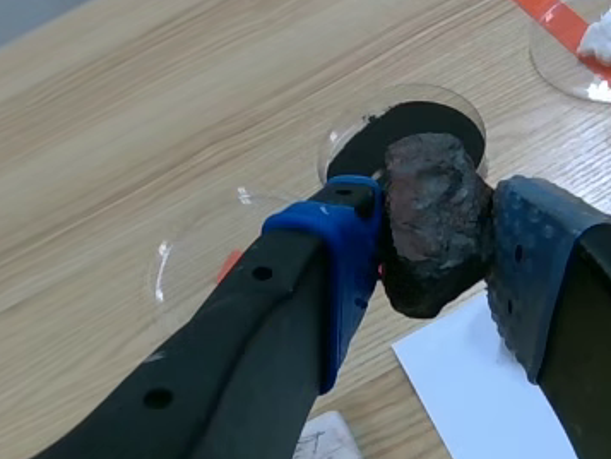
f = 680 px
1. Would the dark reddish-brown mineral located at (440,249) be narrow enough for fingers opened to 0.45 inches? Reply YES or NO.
NO
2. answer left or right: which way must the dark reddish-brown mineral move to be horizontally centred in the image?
left
